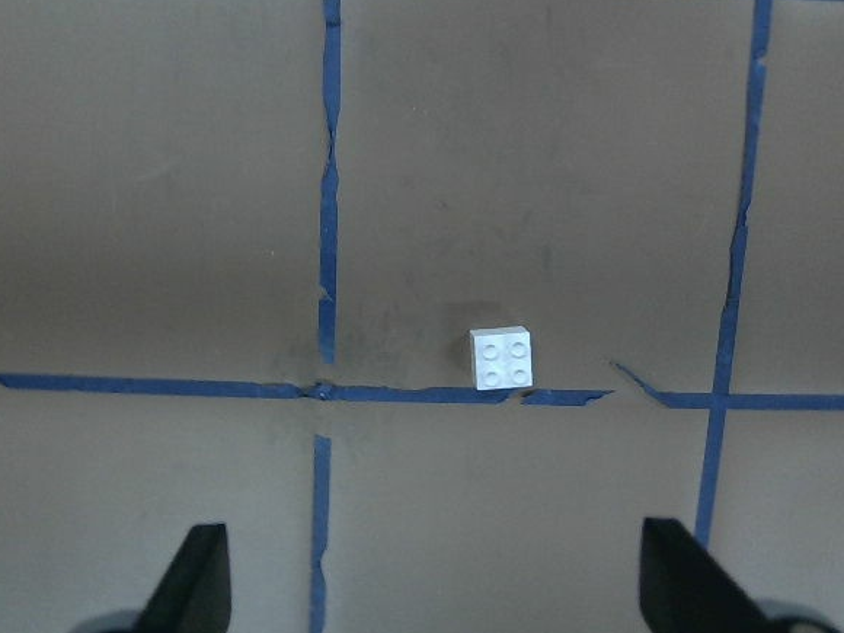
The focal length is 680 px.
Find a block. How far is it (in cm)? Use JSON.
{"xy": [502, 352], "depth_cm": 38.3}
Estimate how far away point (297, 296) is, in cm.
39.8
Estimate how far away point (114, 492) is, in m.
0.42
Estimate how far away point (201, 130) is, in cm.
38.1
